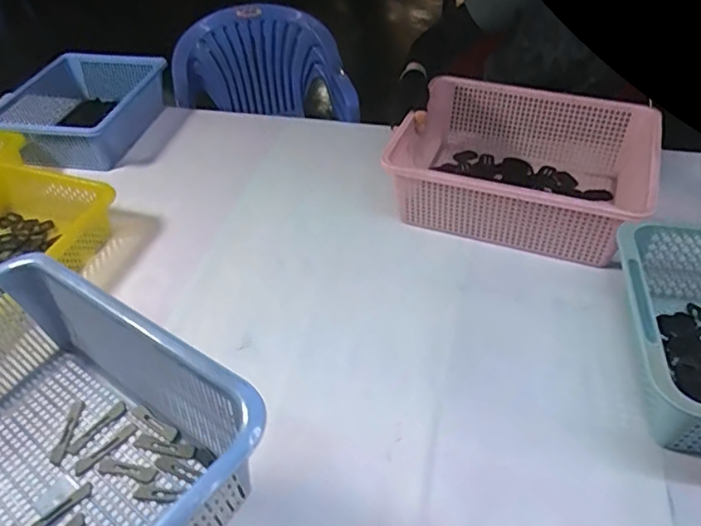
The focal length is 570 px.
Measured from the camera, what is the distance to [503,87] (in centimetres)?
106.8

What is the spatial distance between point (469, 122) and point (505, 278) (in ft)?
1.274

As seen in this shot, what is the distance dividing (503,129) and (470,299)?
41.8 centimetres

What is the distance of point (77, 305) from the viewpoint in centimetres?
54.4

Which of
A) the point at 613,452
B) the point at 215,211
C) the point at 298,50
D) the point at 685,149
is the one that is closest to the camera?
the point at 613,452

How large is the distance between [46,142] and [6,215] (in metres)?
0.188

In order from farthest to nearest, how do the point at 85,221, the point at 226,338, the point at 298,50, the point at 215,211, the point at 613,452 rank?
the point at 298,50, the point at 215,211, the point at 85,221, the point at 226,338, the point at 613,452

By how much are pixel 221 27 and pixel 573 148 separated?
1.367 meters

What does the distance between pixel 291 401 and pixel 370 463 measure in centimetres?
12.7

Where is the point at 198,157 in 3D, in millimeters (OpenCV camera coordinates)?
(-297, -207, 1110)

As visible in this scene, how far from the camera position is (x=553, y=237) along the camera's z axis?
0.877 meters

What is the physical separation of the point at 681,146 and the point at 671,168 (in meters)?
0.085

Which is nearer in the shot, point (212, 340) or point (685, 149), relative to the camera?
point (212, 340)

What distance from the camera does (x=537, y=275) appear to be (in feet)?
2.831

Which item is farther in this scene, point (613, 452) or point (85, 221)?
point (85, 221)

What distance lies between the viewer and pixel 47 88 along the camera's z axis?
4.344 feet

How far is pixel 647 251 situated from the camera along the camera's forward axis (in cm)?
76.9

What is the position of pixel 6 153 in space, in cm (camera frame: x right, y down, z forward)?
(-67.7, -21.4, 111.5)

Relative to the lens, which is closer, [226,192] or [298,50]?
[226,192]

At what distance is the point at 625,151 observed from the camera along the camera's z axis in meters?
1.015

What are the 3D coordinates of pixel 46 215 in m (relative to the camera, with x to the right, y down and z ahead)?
(-0.545, -0.086, 1.019)

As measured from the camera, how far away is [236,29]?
1.963 metres

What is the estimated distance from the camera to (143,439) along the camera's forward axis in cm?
47.9
